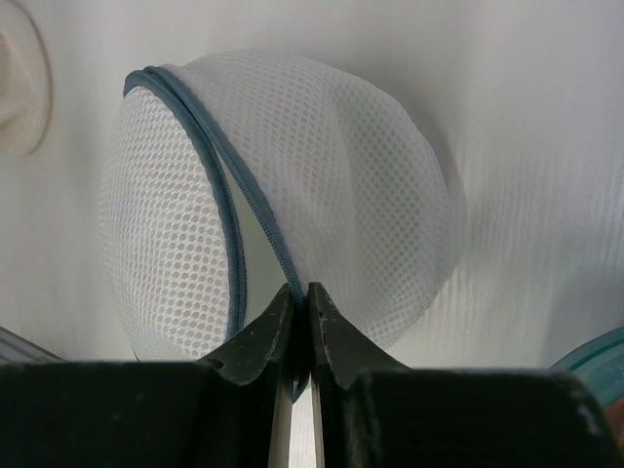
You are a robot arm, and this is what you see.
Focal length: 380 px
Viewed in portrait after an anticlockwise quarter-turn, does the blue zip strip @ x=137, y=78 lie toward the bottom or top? Bottom.
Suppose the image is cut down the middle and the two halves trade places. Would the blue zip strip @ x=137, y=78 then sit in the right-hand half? Yes.
